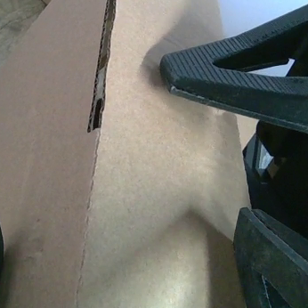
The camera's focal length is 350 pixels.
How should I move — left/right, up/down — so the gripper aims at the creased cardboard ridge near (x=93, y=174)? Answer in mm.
left by 6 mm; up by 22 mm

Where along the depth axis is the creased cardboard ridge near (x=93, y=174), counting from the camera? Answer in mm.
around 82 mm

